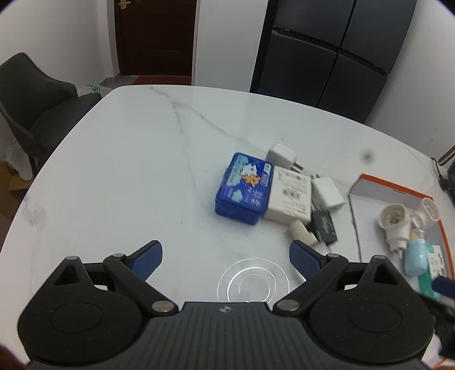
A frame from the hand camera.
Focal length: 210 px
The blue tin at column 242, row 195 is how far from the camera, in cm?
Along the camera's viewing axis, the blue tin at column 242, row 195 is 25.2 centimetres out.
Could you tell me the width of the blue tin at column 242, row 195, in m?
Measured across, the blue tin at column 242, row 195 comes to 0.061 metres.
